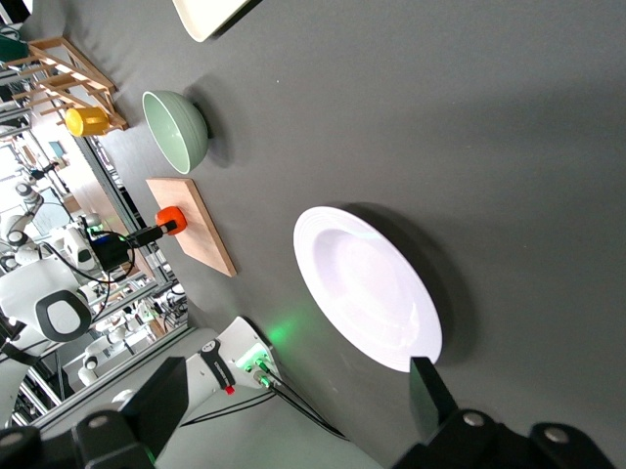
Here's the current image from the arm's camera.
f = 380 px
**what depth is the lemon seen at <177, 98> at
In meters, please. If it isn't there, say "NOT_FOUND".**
NOT_FOUND

**For the log: distance between the spot at <557, 399> and the plate seen at <366, 287>? In meters, please. If it isn't there, say "NOT_FOUND".**
0.216 m

